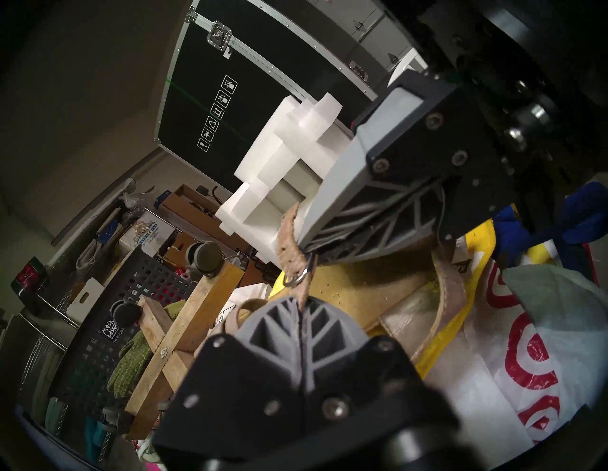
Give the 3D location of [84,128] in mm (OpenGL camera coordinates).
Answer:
(-2456, 1192, -2086)

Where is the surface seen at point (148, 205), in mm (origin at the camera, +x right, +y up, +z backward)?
(-1589, 288, -2242)

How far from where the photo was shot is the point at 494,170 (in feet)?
0.216

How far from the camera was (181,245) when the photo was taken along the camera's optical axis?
2.069m

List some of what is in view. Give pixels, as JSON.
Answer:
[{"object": "small metal buckle ring", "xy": [301, 278]}]

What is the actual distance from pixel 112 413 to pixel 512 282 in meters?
0.468

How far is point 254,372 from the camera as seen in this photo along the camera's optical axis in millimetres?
64

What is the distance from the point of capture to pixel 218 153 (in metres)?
1.329

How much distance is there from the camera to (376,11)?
1946 mm

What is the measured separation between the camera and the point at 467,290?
5.61 inches

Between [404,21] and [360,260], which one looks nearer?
[404,21]

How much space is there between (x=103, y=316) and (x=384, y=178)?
73.9 cm

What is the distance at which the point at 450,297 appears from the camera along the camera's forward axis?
9.4 cm

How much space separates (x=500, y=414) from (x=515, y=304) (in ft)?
0.199

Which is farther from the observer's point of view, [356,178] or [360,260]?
[360,260]

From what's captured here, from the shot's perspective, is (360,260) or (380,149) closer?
(380,149)

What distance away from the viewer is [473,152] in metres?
0.063

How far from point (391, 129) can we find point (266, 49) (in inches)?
43.30
